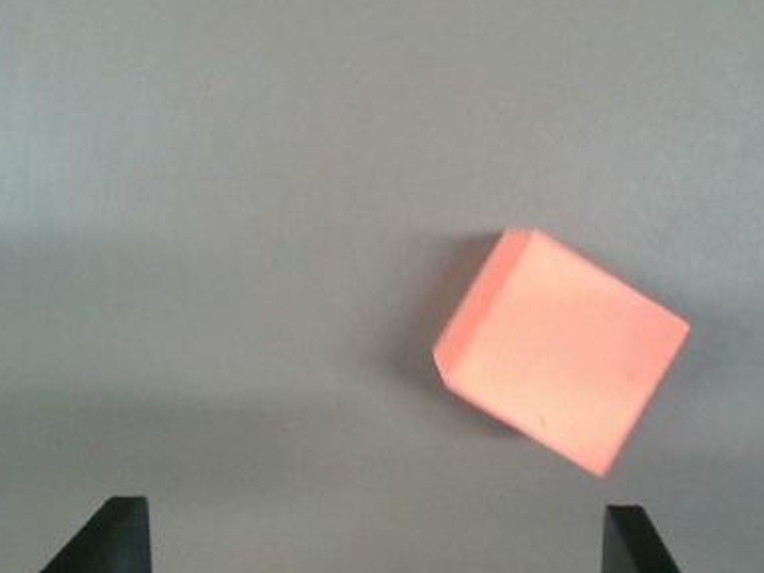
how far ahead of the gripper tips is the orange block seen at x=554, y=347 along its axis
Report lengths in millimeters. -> 92 millimeters
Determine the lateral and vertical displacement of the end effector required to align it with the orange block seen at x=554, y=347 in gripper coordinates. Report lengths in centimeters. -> Right by 5.2 centimeters, then up by 2.3 centimeters
